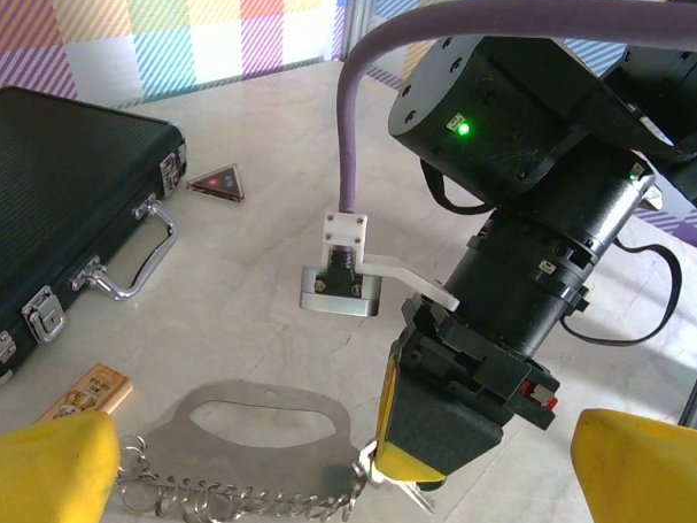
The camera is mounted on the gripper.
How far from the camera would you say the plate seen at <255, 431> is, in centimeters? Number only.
31.4

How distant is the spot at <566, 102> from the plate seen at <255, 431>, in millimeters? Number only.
272

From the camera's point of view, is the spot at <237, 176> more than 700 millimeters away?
No

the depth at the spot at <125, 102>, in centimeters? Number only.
63.7

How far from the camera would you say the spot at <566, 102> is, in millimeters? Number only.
180

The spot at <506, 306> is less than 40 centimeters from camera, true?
Yes

